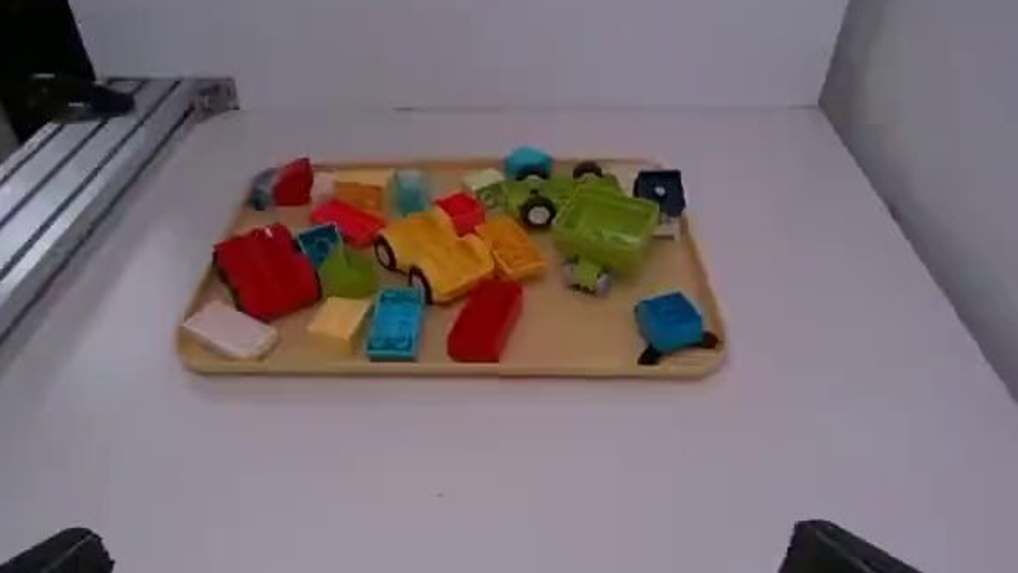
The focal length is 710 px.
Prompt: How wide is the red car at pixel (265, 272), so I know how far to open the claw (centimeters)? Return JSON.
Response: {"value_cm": 6.0}

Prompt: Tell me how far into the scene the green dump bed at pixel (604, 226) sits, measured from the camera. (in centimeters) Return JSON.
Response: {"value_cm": 52.4}

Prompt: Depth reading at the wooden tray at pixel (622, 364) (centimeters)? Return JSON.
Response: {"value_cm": 46.5}

